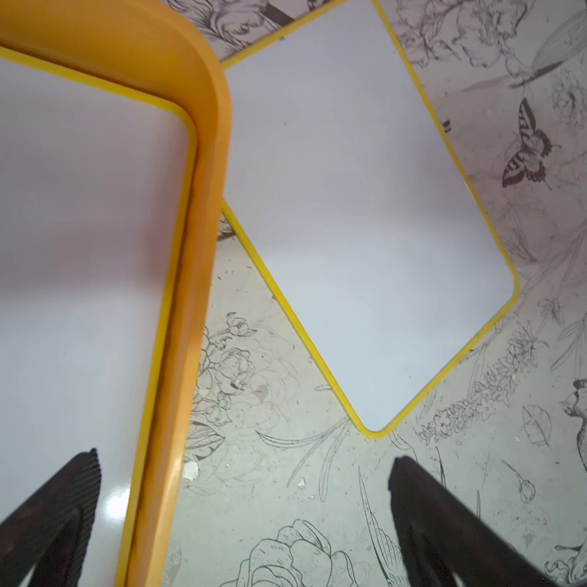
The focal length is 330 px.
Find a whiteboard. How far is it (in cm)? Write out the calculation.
Position in the image: (357, 213)
Edge pixels: (269, 44), (440, 371)
Size in pixels = sqrt((440 - 269)^2 + (371 - 44)^2) = 369 px
Real size ≈ 29.5 cm
Depth = focal length * real size / size in pixels = 330 * 29.5 / 369 = 26.4 cm
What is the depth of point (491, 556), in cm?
6.0
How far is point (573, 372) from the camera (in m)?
0.34
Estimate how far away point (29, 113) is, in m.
0.21
